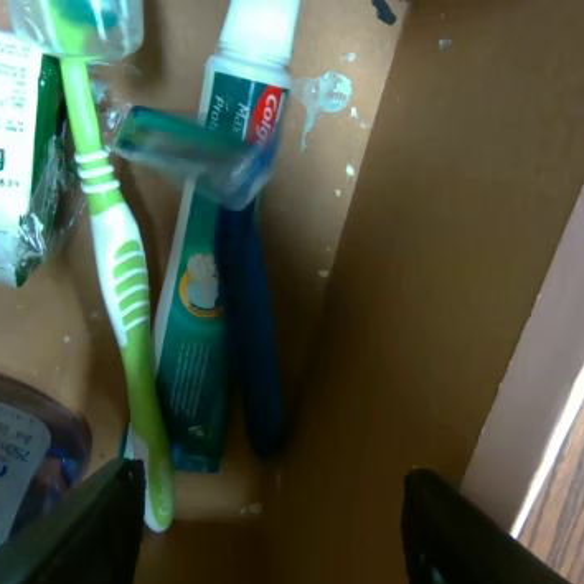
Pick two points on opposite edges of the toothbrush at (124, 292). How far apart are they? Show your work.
Physical size ≈ 1.2 cm
Edge pixels: (103, 296), (148, 288)
Size in pixels = √((148 − 103)² + (296 − 288)²) = 46 px
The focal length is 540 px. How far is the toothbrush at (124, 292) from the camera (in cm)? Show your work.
Depth = focal length × physical size / size in pixels = 540 × 1.2 / 46 = 14.1 cm
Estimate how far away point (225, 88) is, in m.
0.131
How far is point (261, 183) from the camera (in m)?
0.141
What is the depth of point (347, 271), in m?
0.155
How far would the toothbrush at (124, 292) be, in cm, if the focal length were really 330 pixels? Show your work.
Depth = focal length × physical size / size in pixels = 330 × 1.2 / 46 = 8.6 cm
